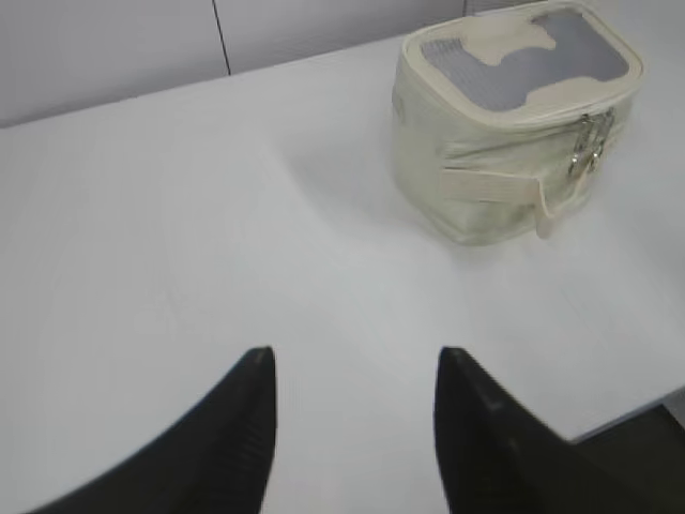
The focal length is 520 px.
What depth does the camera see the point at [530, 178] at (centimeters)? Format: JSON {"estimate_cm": 39.3}
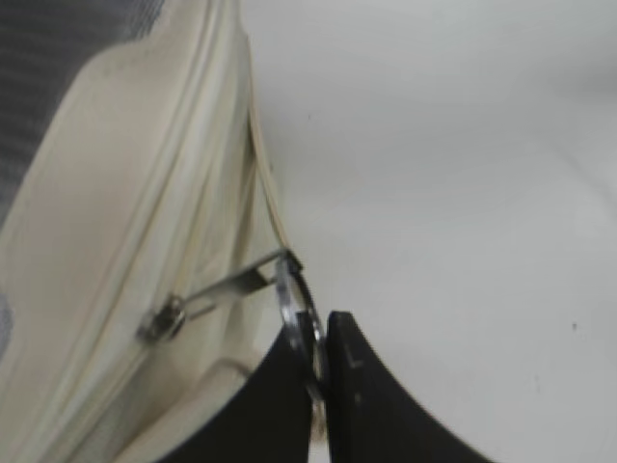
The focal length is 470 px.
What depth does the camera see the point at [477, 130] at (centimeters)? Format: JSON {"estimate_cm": 23.9}
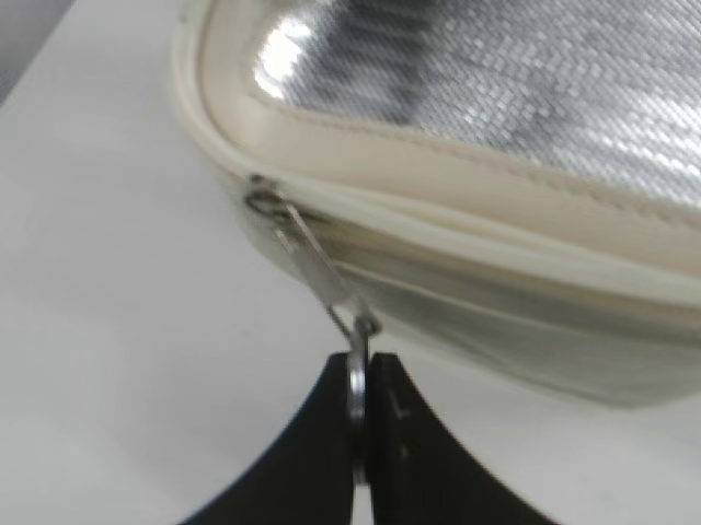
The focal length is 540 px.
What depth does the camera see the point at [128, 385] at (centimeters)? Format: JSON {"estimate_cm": 23.6}
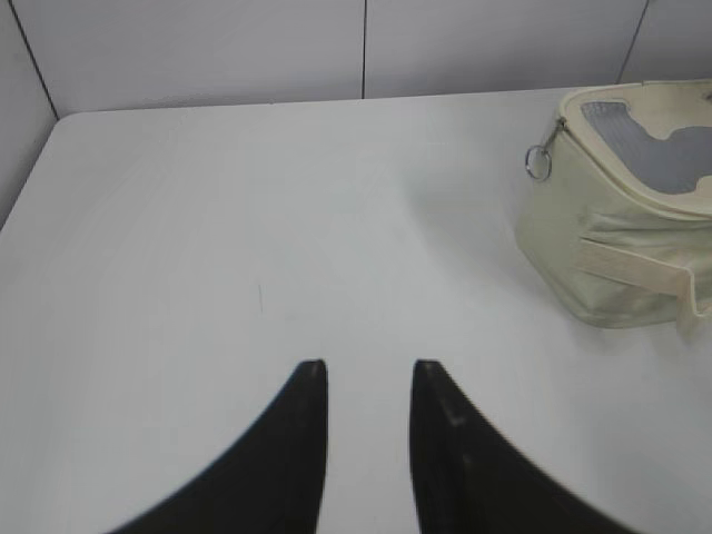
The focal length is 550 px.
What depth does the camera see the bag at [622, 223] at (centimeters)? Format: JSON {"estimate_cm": 36.6}
